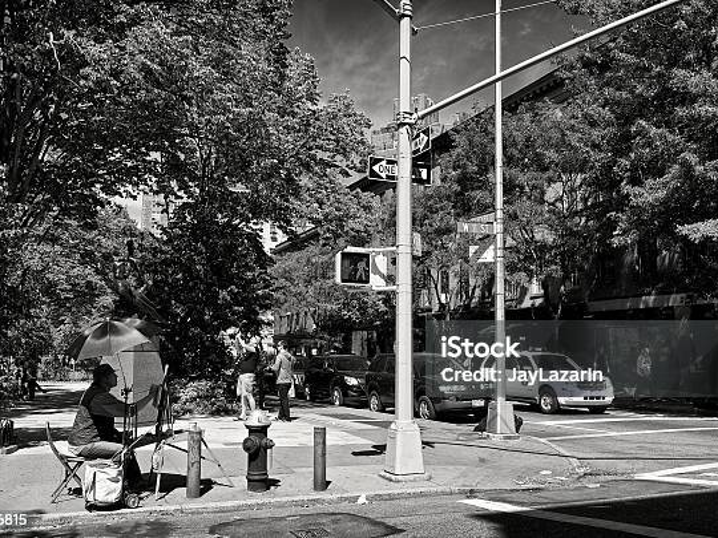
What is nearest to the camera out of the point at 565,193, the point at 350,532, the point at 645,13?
the point at 350,532

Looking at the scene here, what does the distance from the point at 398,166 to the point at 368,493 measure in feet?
15.6

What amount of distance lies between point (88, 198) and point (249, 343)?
6138 millimetres

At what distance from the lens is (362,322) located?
45535 millimetres

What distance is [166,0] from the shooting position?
19.3 metres

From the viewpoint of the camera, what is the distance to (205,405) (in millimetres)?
19807

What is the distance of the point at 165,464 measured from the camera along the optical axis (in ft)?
38.6

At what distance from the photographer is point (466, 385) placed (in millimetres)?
20106

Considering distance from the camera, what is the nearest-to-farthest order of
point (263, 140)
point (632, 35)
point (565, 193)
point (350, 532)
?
1. point (350, 532)
2. point (263, 140)
3. point (632, 35)
4. point (565, 193)

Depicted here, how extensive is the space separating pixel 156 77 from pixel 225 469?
946cm

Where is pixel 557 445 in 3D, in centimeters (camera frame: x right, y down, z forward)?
(407, 362, 1505)

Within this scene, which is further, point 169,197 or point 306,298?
point 306,298

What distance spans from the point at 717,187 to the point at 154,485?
1731cm

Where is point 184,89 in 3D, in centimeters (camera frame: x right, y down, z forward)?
(-414, -425, 1731)

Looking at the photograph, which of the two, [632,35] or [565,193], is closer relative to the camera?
[632,35]

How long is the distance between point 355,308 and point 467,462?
103 feet

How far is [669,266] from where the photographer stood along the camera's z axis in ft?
96.3

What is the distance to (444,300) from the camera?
41.7 meters

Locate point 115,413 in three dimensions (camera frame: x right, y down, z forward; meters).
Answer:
(-2.91, 1.73, 8.72)

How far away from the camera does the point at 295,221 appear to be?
2314 centimetres

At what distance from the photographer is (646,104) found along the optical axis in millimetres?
22974

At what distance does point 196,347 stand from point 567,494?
1304 cm

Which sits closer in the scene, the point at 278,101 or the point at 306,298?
the point at 278,101
